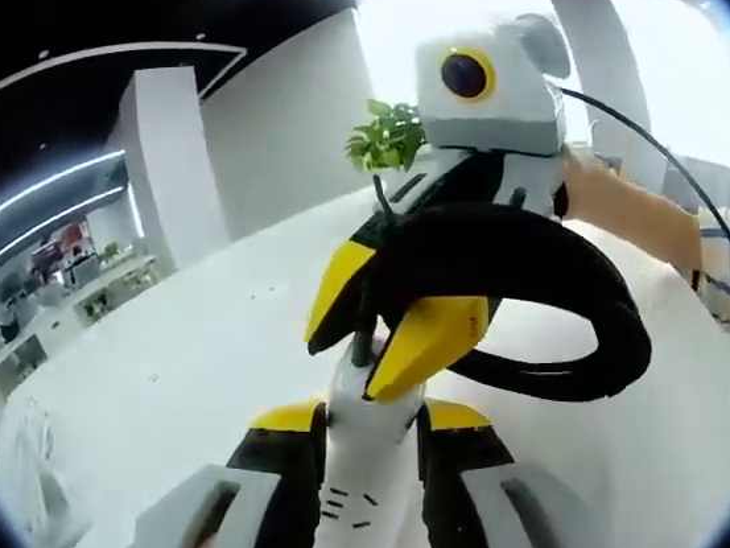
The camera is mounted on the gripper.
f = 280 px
Q1. Give the 3D distance separating the surface at (388, 122) and the surface at (408, 32).
A1. Roughly 1.69m

Q2. Is the surface at (306, 461) more than 0.2m from where the picture was taken? Reply YES or NO.
A2. NO

Q3. Tell me how far into the scene the surface at (408, 32) sits, measured from the camera.
A3. Roughly 1.57m

Q4. What's the z-distance of the surface at (267, 89) from the camera?
A4. Roughly 2.27m

Q5. Estimate the distance between the camera and the surface at (159, 402).
A5. Roughly 0.18m

Q6. Which one's nearer, the surface at (209, 237) or the surface at (388, 122)?
A6. The surface at (388, 122)

